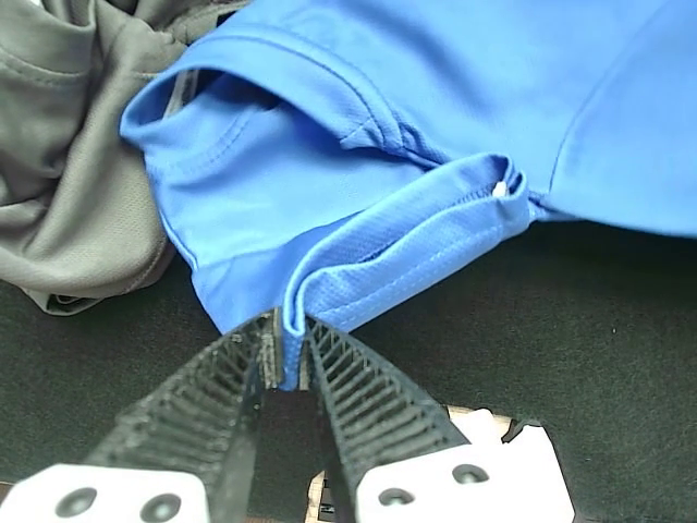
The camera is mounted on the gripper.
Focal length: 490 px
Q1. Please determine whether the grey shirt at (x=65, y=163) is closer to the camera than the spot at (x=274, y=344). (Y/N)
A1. N

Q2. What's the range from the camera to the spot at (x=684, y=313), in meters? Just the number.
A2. 0.259

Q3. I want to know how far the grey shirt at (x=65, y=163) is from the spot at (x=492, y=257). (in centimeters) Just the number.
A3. 21.6

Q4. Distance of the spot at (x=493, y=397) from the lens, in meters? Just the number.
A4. 0.284

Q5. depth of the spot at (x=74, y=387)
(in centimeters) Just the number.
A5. 30.8

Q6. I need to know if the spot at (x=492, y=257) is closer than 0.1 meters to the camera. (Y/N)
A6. N

